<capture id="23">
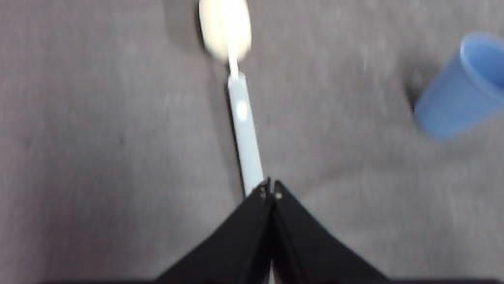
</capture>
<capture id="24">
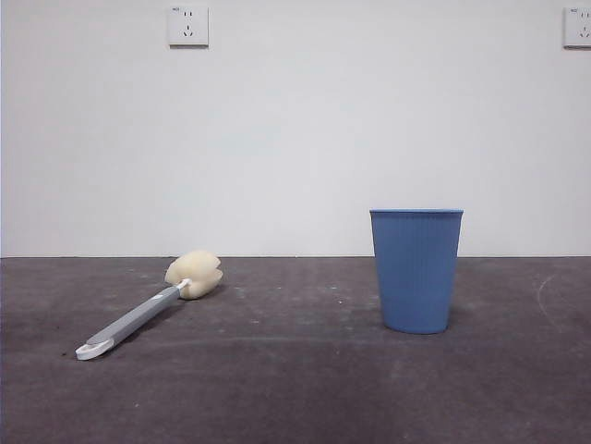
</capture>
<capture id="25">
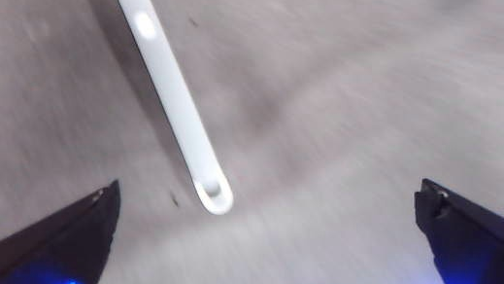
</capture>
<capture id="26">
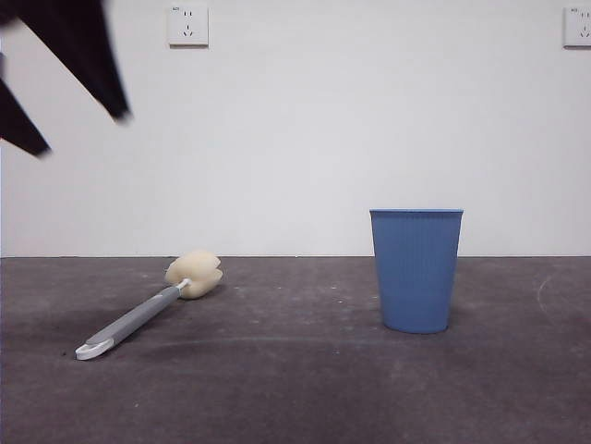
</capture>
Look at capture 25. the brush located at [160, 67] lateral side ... left
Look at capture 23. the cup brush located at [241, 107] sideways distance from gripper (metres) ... left: 0.029
